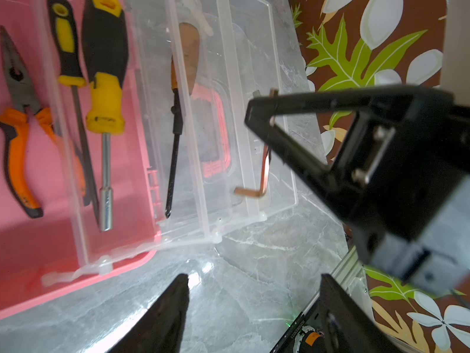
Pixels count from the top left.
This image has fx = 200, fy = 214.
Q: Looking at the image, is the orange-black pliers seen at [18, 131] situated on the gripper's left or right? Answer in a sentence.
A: I'm going with left.
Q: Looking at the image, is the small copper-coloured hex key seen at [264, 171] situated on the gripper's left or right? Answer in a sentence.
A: I'm going with right.
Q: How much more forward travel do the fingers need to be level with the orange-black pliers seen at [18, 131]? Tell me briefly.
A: 4.7 inches or so.
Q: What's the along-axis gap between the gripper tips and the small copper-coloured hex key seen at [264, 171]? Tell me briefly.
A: The small copper-coloured hex key seen at [264, 171]: 3.6 inches.
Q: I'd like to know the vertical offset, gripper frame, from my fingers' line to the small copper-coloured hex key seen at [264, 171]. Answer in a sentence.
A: Nudge it 0.6 inches up.
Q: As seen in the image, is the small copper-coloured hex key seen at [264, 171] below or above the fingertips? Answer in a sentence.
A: In the image, the small copper-coloured hex key seen at [264, 171] is above the fingertips.
